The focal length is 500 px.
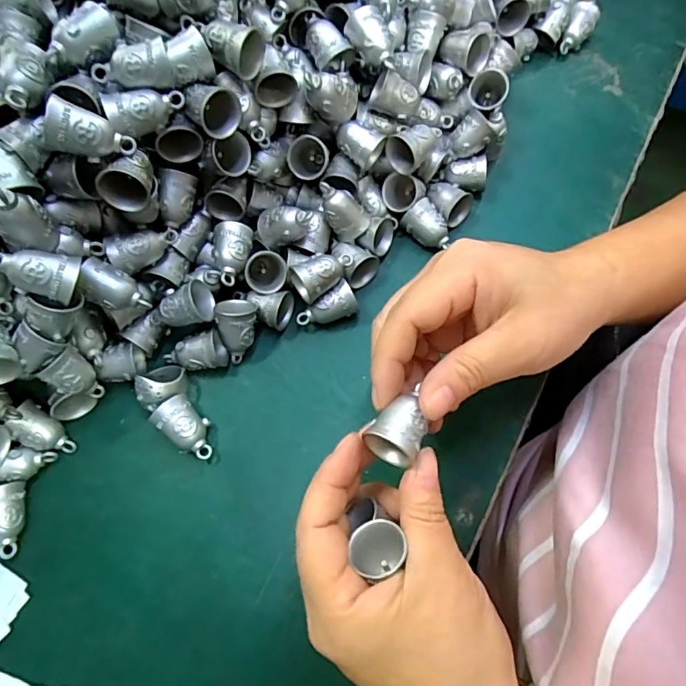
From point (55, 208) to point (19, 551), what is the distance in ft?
0.607

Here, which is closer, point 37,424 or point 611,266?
point 611,266

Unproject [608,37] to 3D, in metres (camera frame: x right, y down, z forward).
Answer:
(0.209, -0.240, 0.391)

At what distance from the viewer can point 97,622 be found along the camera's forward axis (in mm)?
259

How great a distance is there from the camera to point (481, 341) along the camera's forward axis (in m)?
0.217

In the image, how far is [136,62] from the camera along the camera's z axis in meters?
0.241

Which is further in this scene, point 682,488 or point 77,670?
point 77,670

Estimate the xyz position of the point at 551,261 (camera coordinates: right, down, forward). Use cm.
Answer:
(9.3, -3.6, 22.2)

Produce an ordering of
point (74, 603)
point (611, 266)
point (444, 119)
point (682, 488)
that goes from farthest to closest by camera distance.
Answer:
point (444, 119) > point (74, 603) > point (611, 266) > point (682, 488)

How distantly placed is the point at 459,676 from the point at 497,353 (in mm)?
121

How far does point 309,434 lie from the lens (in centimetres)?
29.2

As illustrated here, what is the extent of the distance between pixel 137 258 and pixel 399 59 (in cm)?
19.9

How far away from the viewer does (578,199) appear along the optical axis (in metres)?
0.345

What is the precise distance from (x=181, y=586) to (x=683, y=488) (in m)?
0.241

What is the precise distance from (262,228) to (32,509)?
0.206 meters

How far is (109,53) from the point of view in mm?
250

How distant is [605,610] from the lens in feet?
0.605

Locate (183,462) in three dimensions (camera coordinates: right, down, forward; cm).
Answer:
(-9.2, 6.9, 28.7)

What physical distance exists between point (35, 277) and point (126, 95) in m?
0.099

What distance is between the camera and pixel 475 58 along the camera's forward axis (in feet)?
1.044

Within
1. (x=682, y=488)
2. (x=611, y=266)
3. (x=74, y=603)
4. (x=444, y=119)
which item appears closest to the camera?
(x=682, y=488)

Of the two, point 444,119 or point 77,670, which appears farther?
point 444,119

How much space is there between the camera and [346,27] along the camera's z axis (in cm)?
29.5
